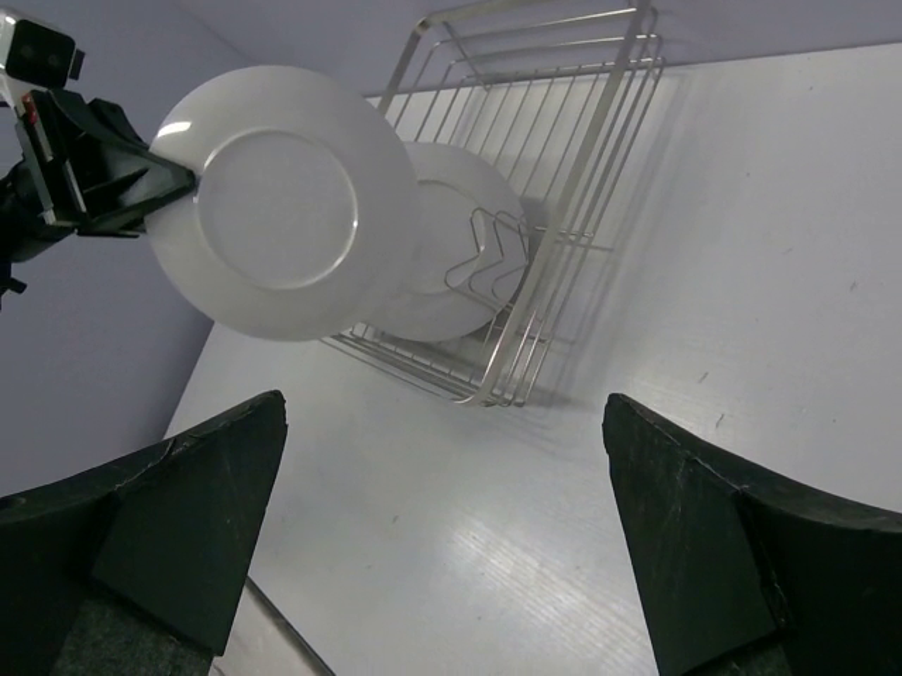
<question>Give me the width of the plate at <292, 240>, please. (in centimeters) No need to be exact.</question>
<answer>16 centimeters, roughly.</answer>
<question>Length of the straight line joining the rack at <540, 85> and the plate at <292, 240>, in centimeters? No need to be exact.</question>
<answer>roughly 40 centimeters</answer>
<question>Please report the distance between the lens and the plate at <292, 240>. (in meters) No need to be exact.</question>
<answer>Roughly 0.40 meters.</answer>
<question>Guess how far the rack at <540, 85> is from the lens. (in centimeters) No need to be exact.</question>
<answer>65 centimeters from the camera.</answer>
